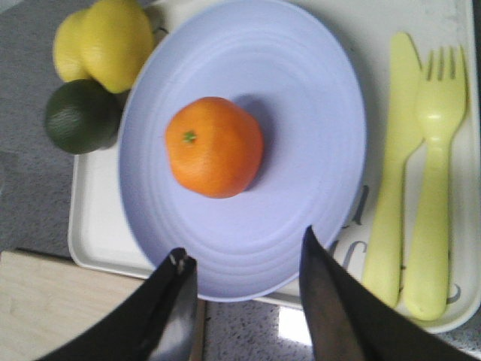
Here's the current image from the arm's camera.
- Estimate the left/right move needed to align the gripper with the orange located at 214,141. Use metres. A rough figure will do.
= left 0.02
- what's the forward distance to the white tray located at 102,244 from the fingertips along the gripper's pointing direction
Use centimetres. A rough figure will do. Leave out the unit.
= 23
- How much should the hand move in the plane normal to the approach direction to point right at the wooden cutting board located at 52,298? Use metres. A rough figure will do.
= left 0.20 / down 0.19
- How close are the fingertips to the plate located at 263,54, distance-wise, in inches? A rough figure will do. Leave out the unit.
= 9
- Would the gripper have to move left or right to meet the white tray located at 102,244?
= left
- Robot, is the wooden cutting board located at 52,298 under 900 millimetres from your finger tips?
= yes
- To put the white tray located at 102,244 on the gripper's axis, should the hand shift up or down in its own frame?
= down
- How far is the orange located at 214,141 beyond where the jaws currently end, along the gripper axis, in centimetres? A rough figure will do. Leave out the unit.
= 13
